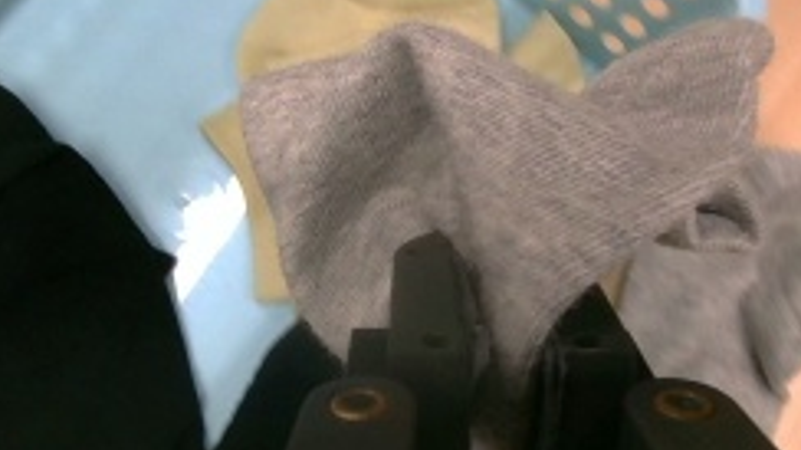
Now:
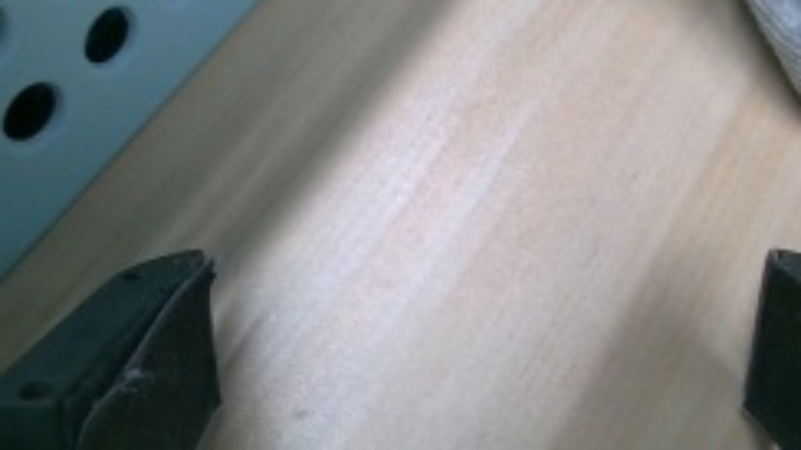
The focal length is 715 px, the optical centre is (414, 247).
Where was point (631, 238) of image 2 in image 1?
out of view
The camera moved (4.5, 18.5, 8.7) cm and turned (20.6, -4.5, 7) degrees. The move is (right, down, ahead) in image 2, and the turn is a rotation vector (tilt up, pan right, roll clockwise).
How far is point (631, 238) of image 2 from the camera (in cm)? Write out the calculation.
Same point in image 1: out of view, so can't triangulate
Estimated depth: about 11.4 cm
